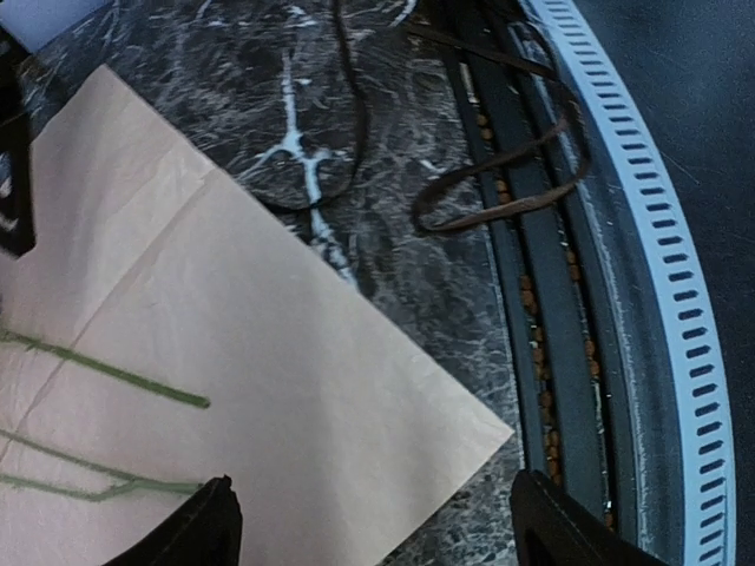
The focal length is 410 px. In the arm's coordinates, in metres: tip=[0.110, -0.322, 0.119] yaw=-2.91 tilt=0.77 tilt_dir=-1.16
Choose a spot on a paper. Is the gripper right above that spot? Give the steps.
Paper: pixel (158, 271)
Spot straight below the gripper: (411, 459)
Gap right in the image ≈ -0.160 m
Gap up in the image ≈ 0.110 m
Image right, in the arm's axes = (cos(yaw), sin(yaw)) = (cos(-2.91), sin(-2.91)) = (-0.973, -0.230)
Image up, in the arm's axes = (-sin(yaw), cos(yaw)) = (0.230, -0.973)
Move = gap right × image right + gap up × image up = -0.160 × (-0.973, -0.230) + 0.110 × (0.230, -0.973) = (0.181, -0.070) m
Goal = tip + move = (0.110, -0.322) + (0.181, -0.070) = (0.291, -0.392) m
Distance to move = √(0.181² + (-0.070)²) = 0.194 m
Lined up (within 0.02 m)? 0.194 ≥ 0.02, so no
